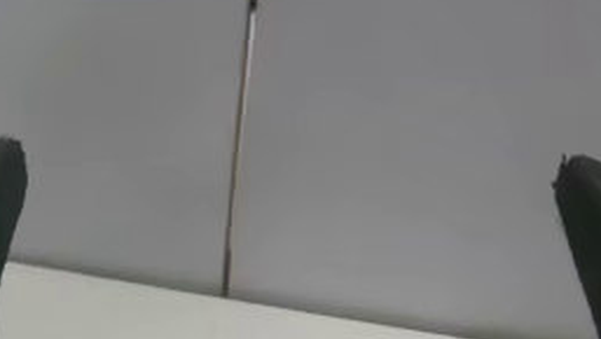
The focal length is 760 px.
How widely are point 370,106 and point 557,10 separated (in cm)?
7.9

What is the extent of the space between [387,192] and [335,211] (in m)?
0.026

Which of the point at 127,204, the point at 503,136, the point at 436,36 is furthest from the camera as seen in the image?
the point at 127,204

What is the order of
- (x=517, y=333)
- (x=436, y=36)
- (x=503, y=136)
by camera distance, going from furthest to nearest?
(x=517, y=333) > (x=503, y=136) > (x=436, y=36)

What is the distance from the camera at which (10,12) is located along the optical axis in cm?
30.7

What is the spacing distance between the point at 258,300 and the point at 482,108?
161 mm

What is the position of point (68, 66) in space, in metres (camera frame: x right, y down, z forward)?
(-0.100, -0.044, 0.321)

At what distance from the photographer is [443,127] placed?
0.325 meters

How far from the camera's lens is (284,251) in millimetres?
380

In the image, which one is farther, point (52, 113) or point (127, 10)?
point (52, 113)

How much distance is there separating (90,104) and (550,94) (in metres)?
0.193

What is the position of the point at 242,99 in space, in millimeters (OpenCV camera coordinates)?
(-26, -30, 325)

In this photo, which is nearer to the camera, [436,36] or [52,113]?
[436,36]

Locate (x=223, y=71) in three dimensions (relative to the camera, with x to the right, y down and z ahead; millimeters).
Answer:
(-33, -41, 317)

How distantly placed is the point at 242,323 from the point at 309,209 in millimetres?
76

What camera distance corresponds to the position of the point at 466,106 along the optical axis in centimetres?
31.7

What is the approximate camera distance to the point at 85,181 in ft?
1.186

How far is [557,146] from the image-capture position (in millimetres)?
326

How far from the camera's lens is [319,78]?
1.033ft

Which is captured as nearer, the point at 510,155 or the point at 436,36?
the point at 436,36

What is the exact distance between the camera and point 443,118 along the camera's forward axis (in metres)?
0.322

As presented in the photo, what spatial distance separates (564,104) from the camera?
0.312m

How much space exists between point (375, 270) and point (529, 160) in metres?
0.095
